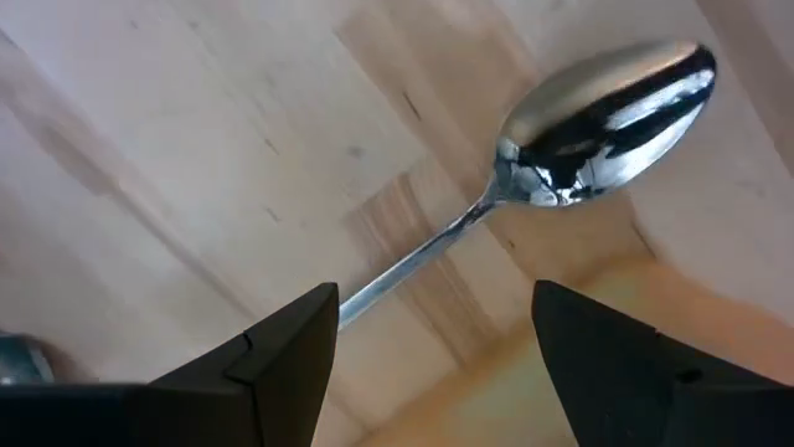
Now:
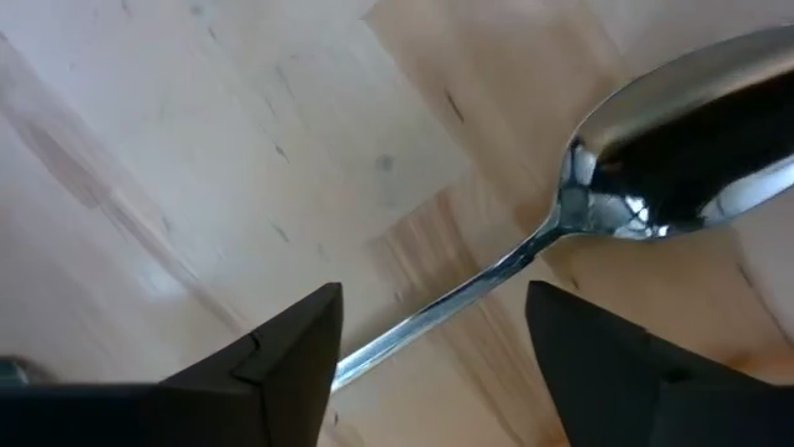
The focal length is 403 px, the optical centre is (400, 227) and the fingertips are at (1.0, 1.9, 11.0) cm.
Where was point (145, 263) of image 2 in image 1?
[149, 243]
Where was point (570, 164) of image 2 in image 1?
[501, 149]
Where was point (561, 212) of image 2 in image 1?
[497, 187]
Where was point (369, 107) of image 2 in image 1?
[342, 107]
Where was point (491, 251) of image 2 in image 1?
[444, 218]
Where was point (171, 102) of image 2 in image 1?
[172, 103]
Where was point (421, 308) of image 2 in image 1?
[389, 268]
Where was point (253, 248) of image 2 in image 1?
[245, 227]
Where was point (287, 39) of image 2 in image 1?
[273, 50]
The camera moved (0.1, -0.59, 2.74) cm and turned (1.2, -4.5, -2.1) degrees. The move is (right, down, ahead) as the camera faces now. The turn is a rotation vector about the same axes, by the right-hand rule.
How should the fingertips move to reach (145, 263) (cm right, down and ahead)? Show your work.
Same point in image 1: (149, 243)
Lens distortion: small
With the camera's turn undone = (149, 243) rotated by (-1.2, 4.5, 2.1) degrees = (190, 242)
Shift in x = 190 − 145 = 45 px
Pixels from centre = 190 − 400 = -210 px
Depth = (focal length × move right − pixels from centre × move ahead) / shift = (403 × 0.1 − (-210) × 2.74) / 45 = (40.3 − (-575.4)) / 45 = 615.7 / 45 = 13.7 cm
Right of the camera ≈ -8.8 cm
Down from the camera ≈ 1.3 cm
From the fingertips = (right, down, depth) − fingertips = (-8.8, 1.3, 13.7) − (1.0, 1.9, 11.0) = (-9.8, -0.6, 2.7) cm
Would closing now pinch that exact spot? no
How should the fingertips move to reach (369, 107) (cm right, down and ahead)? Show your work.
Same point in image 1: (342, 107)
Lens distortion: small
With the camera's turn undone = (342, 107) rotated by (-1.2, 4.5, 2.1) degrees = (378, 116)
Shift in x = 378 − 369 = 9 px, too small to triangulate
Depth ≈ 10.8 cm
Right of the camera = (x − centre x) × depth / focal length = (369 − 400) × 10.8 / 403 = -0.8 cm
Down from the camera = (y − centre y) × depth / focal length = (107 − 227) × 10.8 / 403 = -3.2 cm
From the fingertips = (right, down, depth) − fingertips = (-0.8, -3.2, 10.8) − (1.0, 1.9, 11.0) = (-1.8, -5.1, -0.2) cm
Would closing now pinch that exact spot? no
